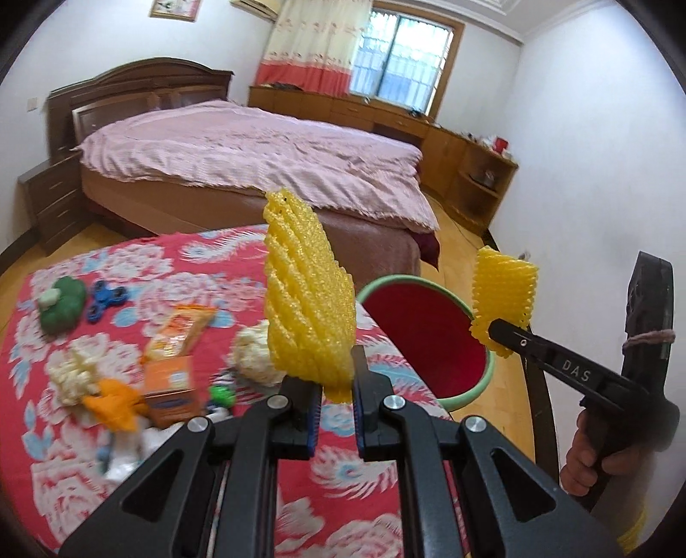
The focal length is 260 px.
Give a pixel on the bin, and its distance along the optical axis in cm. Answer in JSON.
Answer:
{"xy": [403, 281], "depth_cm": 45.6}

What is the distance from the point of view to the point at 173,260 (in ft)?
1.096

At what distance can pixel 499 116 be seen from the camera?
2.228 meters

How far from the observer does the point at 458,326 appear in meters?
0.453

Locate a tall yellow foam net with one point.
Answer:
(309, 301)

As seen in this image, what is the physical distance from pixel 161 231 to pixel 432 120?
10.176 ft

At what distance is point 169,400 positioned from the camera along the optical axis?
0.152 meters

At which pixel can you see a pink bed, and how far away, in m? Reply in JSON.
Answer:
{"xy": [257, 146], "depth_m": 1.104}

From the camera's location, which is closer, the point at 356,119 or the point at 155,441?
the point at 155,441

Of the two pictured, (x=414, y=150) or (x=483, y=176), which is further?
(x=483, y=176)

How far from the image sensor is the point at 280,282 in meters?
0.090

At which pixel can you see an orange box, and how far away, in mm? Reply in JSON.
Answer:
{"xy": [169, 386], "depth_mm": 158}

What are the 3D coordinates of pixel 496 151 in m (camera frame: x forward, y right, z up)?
(2.072, 1.570, 1.332)

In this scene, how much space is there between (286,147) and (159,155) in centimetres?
61.6

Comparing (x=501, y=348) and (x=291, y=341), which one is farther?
(x=501, y=348)

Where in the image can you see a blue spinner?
(107,298)

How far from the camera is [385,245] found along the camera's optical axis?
782 mm

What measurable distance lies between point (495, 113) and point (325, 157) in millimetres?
2704

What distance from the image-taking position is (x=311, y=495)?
166mm

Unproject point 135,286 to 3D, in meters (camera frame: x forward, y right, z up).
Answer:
(0.279, -0.278, -0.003)

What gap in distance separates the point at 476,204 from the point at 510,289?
255.0 cm

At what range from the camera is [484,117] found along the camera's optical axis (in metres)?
2.355

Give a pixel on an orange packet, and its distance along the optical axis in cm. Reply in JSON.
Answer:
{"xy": [180, 335], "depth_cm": 22.8}
